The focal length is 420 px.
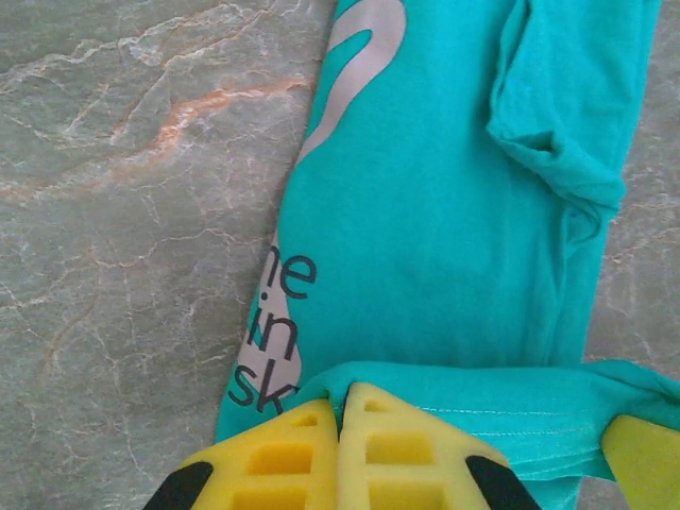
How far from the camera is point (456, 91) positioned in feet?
0.51

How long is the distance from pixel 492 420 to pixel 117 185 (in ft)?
0.48

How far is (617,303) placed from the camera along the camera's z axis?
0.680 ft

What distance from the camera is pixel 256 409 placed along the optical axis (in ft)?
0.46

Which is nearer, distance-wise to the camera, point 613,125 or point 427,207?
point 427,207

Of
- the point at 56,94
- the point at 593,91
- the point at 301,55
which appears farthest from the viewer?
the point at 593,91

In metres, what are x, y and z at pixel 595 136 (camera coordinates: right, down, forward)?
(0.113, -0.052, 0.179)

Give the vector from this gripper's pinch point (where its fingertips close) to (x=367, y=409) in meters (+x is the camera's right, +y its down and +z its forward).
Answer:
(0.005, -0.004, -0.011)

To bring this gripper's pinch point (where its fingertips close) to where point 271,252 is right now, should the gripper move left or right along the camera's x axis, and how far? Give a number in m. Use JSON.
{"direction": "left", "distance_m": 0.023}

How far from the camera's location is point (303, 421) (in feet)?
0.26

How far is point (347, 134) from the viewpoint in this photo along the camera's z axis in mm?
142

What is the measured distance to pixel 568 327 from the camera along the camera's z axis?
7.27 inches

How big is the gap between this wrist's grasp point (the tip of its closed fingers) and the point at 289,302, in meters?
0.05

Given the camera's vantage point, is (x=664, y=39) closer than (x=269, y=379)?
No

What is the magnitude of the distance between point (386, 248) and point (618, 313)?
0.14 metres

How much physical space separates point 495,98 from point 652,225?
0.401 feet

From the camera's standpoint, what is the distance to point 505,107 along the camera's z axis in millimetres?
162

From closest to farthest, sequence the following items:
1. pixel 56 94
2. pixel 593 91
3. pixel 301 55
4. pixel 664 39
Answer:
1. pixel 56 94
2. pixel 301 55
3. pixel 593 91
4. pixel 664 39

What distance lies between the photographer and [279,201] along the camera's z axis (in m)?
0.16

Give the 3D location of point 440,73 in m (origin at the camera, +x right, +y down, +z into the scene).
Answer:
(0.038, -0.066, 0.151)

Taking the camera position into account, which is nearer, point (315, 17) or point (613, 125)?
point (315, 17)

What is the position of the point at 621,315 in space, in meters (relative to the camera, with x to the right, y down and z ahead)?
(0.144, 0.030, 0.208)

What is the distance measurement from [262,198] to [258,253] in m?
0.02

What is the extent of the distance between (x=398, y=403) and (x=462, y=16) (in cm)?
14.4

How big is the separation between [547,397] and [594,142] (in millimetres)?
111

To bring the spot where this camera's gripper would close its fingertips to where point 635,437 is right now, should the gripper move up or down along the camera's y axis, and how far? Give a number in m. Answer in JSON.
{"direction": "down", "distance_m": 0.029}

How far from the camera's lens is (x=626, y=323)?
209 millimetres
